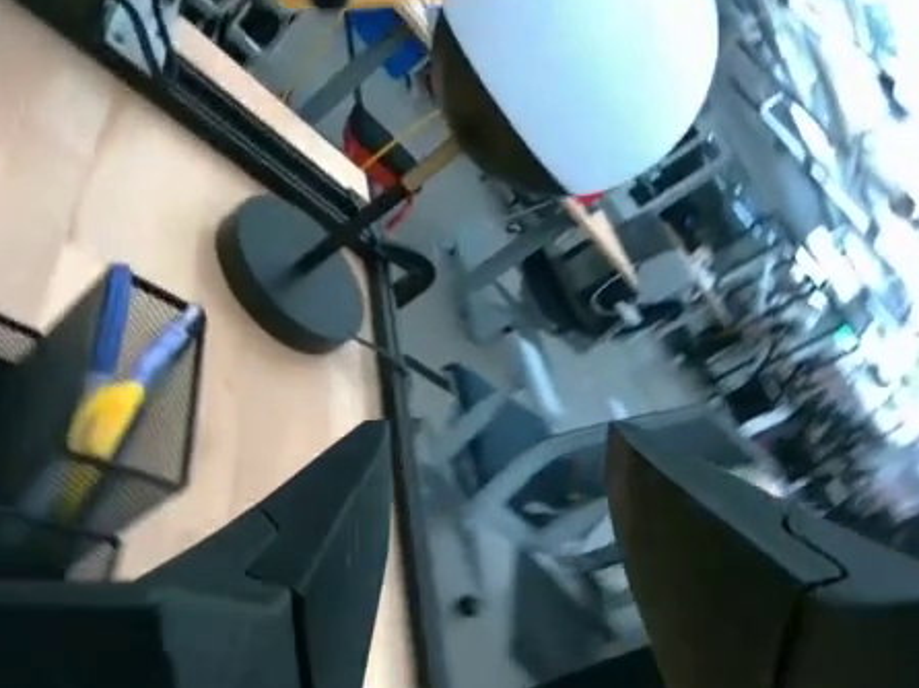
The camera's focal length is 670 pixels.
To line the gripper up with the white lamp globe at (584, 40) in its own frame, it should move 8.5 centimetres right and 8.2 centimetres up.
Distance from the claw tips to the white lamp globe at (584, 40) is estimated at 37.4 centimetres.
